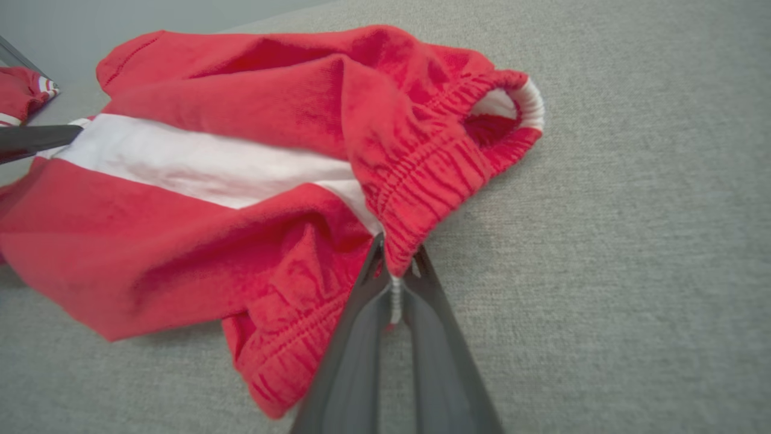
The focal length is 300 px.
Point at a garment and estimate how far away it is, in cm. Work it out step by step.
Position in the image: (274, 145)
Edges: (103, 335), (387, 26)
Apparent span = sqrt((387 - 103)**2 + (335 - 26)**2) = 420 px
Actual span ~ 16.6 cm
Depth = focal length * actual span / apparent span = 300 * 16.6 / 420 = 11.9 cm
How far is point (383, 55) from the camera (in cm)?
12.7
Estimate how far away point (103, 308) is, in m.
0.11
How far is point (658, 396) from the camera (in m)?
0.08
